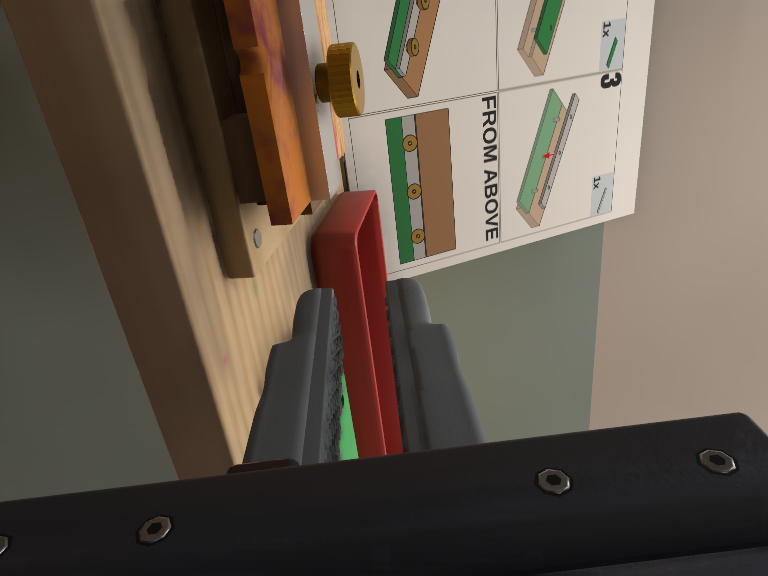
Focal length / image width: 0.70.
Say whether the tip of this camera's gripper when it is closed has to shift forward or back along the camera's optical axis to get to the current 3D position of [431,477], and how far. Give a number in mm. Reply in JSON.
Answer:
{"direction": "back", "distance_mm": 92}

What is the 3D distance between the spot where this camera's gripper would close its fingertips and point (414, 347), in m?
0.04

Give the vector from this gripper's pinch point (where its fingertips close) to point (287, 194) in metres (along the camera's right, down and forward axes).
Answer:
(-0.027, -0.040, 0.024)

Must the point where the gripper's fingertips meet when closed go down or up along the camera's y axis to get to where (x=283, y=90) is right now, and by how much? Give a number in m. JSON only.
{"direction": "up", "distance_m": 0.076}

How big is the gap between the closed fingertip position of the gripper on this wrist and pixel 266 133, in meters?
0.07

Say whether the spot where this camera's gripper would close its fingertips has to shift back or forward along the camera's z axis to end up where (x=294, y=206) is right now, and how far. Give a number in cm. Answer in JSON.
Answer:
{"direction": "forward", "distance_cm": 3.1}

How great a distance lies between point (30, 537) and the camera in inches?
2.73

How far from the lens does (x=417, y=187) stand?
0.45 metres

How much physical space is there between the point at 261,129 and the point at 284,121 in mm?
13

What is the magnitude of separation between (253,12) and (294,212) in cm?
6.4

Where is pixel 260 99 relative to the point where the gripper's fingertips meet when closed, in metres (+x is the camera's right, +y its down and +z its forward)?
(-0.033, -0.068, 0.010)

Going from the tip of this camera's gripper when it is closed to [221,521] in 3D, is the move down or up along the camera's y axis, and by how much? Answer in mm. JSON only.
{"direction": "down", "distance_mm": 22}

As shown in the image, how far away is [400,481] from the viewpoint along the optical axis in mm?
71

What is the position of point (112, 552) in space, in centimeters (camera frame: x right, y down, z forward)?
(-3.3, 3.2, 6.6)

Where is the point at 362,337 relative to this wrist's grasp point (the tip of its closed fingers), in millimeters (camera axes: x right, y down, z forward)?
(-7, 24, 185)

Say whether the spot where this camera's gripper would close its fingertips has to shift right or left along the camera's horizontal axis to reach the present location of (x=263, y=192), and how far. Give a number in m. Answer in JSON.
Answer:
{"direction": "left", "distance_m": 0.038}

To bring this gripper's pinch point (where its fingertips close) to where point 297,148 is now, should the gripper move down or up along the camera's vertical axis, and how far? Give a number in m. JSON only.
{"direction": "up", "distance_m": 0.059}

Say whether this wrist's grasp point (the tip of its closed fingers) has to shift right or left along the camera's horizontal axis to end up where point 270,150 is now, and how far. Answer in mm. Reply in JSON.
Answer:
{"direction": "left", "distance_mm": 31}

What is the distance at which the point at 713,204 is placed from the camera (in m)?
0.60
